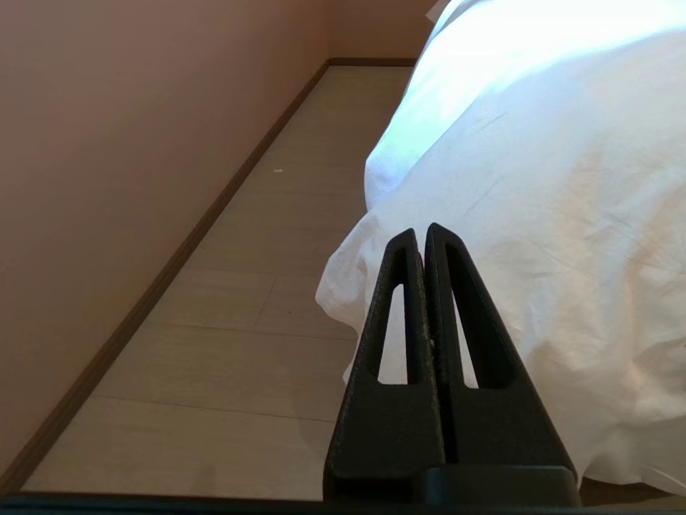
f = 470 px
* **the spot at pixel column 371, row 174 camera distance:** 58 cm
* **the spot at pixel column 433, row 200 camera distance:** 43 cm
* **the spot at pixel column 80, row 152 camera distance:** 91 cm
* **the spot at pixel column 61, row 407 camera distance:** 88 cm
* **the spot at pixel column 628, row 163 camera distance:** 35 cm
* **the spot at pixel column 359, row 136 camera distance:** 180 cm
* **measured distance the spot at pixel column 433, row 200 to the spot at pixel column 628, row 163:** 16 cm
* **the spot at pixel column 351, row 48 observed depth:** 252 cm
